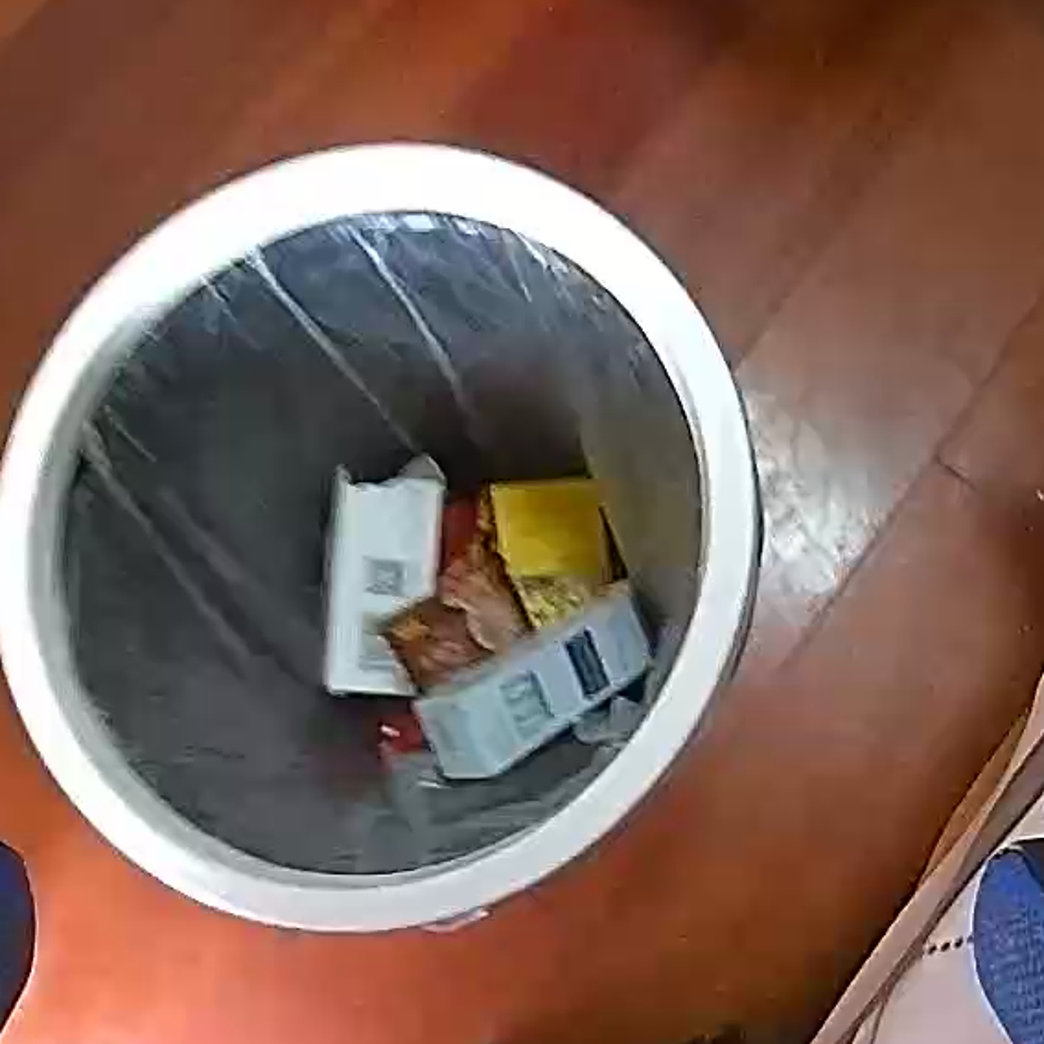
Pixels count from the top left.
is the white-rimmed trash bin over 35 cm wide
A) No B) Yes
A
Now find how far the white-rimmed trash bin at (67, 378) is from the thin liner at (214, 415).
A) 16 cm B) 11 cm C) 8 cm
C
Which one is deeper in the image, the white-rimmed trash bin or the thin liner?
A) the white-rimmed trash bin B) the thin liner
B
